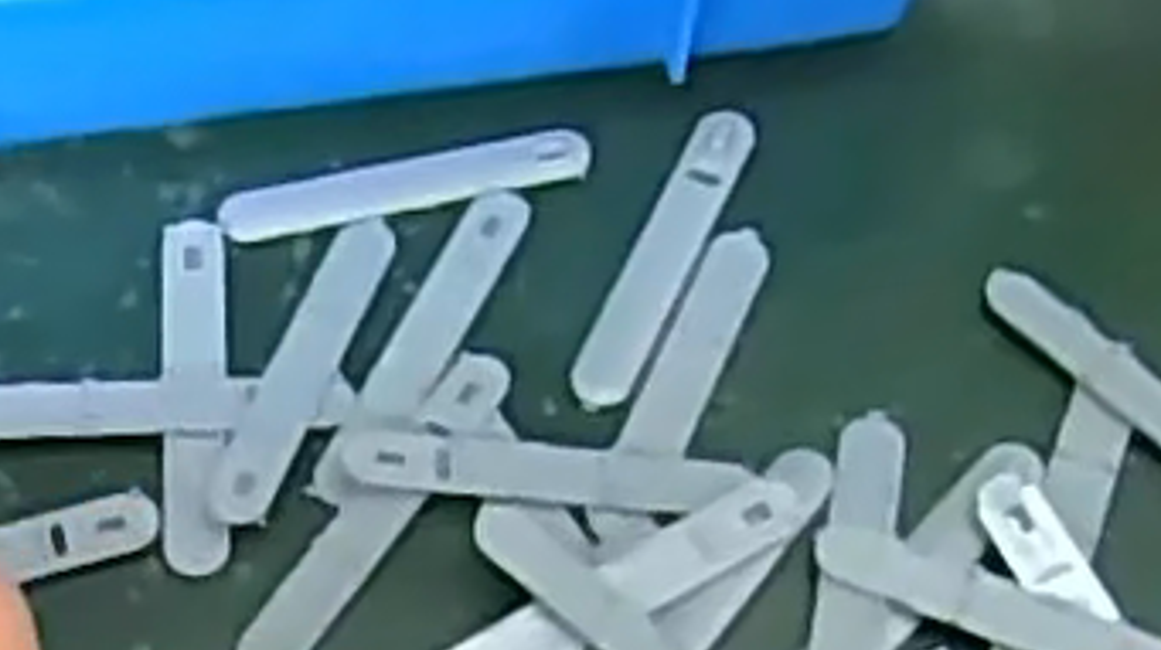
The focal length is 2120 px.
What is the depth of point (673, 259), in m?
0.52
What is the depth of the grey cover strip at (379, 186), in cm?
53.5
